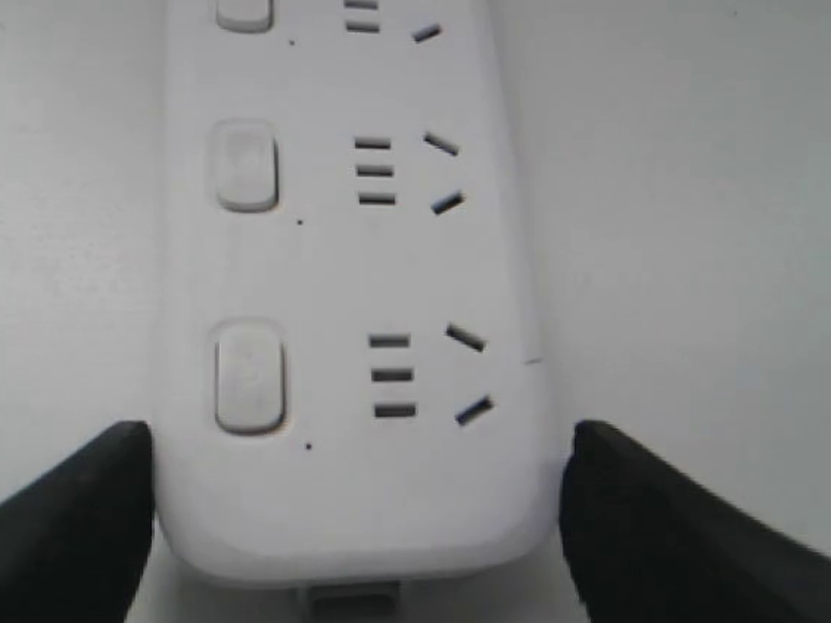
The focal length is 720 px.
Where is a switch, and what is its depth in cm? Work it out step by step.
Location: (251, 377)
Edge pixels: (249, 323), (249, 433)
Apparent span = 433 - 323 = 110 px
Actual span ~ 1.9 cm
Distance from the camera = focal length * actual span / apparent span = 720 * 1.9 / 110 = 12.4 cm
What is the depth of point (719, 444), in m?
0.162
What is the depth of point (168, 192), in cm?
14.0
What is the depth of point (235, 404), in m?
0.122
